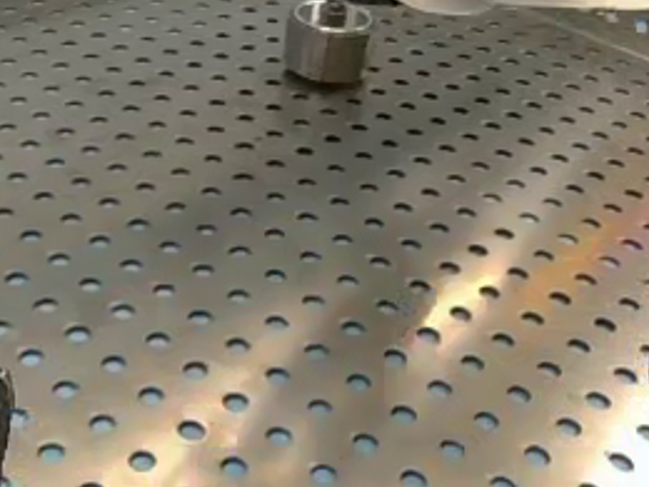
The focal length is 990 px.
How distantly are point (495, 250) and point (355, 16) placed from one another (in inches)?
5.45

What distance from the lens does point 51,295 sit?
10.17 inches

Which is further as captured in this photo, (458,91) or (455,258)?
(458,91)

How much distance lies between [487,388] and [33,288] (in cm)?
12.2

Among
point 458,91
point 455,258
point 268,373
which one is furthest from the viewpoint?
point 458,91

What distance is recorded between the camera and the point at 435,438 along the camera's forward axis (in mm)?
239

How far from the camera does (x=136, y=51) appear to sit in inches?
15.00

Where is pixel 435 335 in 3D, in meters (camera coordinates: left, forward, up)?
(-0.029, 0.271, -0.025)

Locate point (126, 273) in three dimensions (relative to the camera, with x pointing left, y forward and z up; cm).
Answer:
(5.5, 27.1, -0.8)

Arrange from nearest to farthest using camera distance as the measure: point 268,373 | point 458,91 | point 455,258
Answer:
1. point 268,373
2. point 455,258
3. point 458,91

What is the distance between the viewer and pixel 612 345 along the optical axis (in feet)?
0.910

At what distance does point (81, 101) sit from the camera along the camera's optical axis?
0.343 m

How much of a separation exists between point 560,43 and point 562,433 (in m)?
0.242

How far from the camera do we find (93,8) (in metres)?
0.404

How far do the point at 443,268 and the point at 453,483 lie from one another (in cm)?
8.4

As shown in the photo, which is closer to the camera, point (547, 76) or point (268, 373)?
point (268, 373)

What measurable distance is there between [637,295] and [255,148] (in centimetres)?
13.0

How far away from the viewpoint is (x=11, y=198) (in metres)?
0.291

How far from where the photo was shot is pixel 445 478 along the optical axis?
0.229 meters

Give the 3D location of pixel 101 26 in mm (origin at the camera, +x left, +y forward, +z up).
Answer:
(90, 393, 87)

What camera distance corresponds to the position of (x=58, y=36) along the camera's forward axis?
0.382 meters
